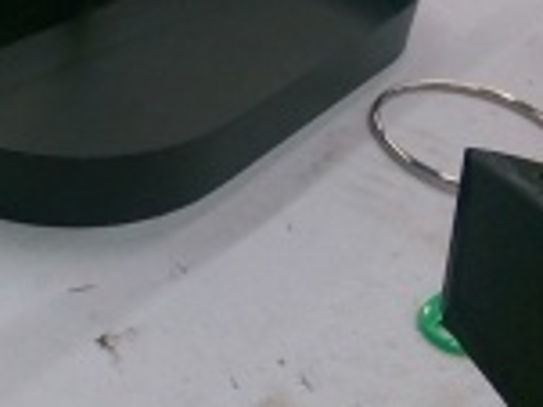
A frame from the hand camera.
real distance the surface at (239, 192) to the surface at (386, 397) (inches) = 3.8
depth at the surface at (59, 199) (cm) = 25.4
